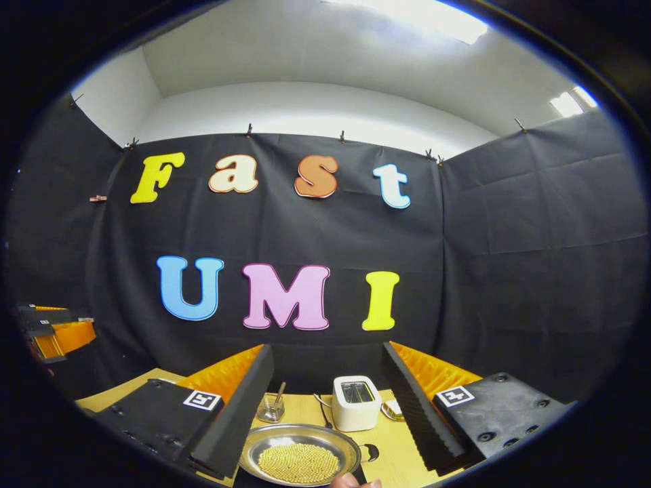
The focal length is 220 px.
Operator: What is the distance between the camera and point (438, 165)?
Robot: 1.283 m
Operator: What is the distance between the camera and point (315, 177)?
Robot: 1.065 m
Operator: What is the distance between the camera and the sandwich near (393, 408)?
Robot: 0.508 m
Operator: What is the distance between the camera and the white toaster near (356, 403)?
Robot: 0.448 m
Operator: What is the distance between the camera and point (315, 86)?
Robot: 1.581 m
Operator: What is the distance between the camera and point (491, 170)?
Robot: 0.899 m
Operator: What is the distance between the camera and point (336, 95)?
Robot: 1.584 m
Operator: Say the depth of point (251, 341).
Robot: 0.826 m
